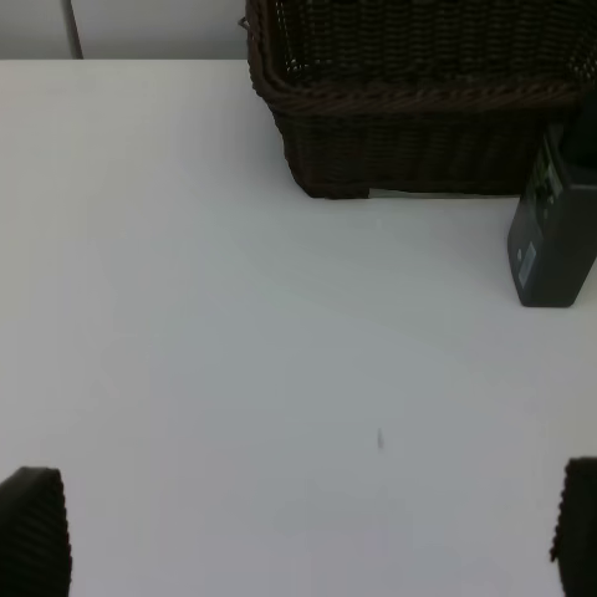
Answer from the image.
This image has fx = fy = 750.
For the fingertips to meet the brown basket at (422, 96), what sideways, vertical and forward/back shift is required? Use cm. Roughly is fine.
right 8, up 1 and forward 37

